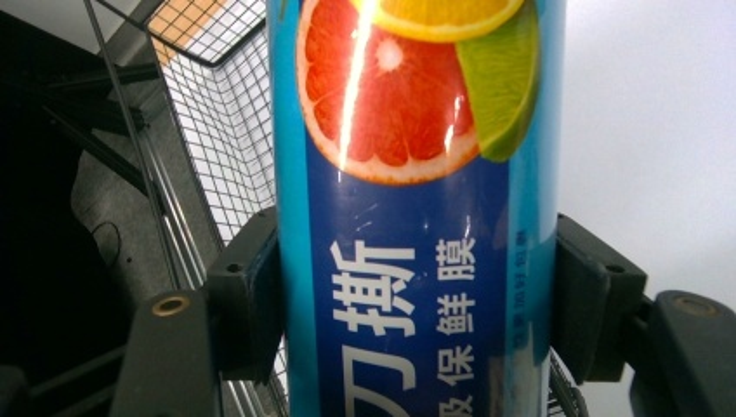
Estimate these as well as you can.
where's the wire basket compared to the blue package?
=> behind it, to the left
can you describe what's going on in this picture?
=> a black two-fingered gripper is holding a shiny blue package with citrus fruit pictures and white chinese writing on it. behind it there's a black wire basket with a white surface showing through the mesh, and a plain white surface on the right. the left side is mostly dark, with some metal bars and grey floor visible.
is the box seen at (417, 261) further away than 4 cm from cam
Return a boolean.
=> true
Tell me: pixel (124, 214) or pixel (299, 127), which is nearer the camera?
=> pixel (299, 127)
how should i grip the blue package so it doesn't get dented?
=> lightly, with even pressure on both sides
